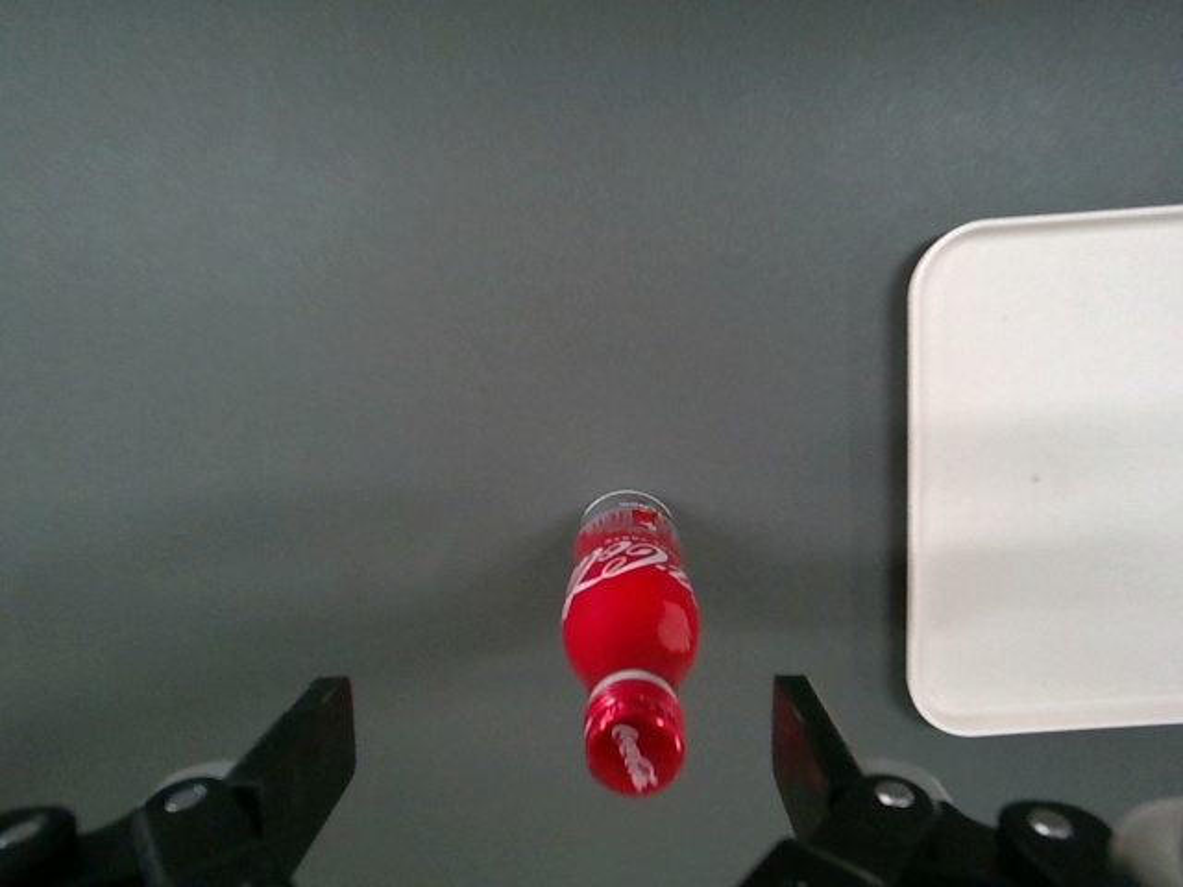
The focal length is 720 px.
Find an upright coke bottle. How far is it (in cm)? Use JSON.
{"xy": [623, 638], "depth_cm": 23.6}
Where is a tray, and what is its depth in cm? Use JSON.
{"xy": [1054, 464], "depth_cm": 36.7}
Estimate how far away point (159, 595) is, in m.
0.385
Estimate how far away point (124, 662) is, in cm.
39.2
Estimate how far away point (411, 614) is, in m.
0.386
